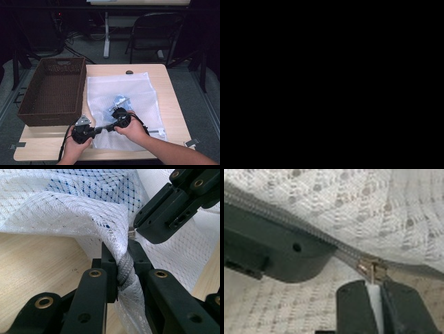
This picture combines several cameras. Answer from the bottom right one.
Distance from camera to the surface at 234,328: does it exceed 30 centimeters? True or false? false
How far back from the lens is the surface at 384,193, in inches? 4.2 inches
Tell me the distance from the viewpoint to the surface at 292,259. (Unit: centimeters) 11.2 centimeters
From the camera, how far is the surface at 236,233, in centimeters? 10.8 centimeters
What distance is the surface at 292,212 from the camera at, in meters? 0.108 meters
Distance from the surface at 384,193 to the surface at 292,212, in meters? 0.027 meters
